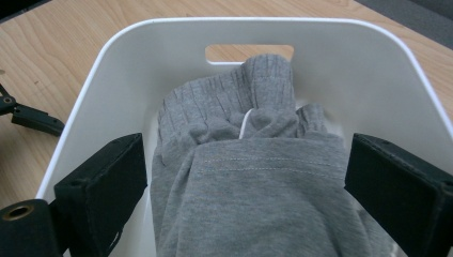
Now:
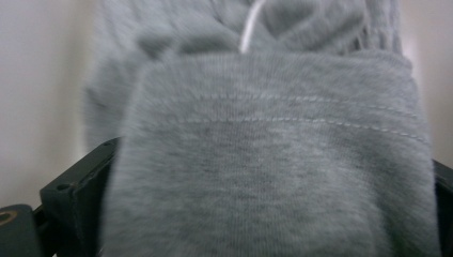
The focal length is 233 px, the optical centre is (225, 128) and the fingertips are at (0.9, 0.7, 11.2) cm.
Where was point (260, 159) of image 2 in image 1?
[252, 187]
